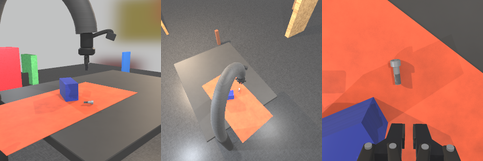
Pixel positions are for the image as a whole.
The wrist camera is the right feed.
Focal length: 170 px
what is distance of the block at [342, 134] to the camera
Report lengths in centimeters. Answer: 21.7 cm
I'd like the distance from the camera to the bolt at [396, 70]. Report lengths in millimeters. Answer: 249 mm
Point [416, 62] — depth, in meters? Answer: 0.256 m
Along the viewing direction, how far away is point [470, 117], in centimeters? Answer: 28.5 cm
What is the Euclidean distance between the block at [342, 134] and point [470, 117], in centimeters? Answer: 20.6 cm
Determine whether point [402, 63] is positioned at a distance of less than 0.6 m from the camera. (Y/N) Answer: Y
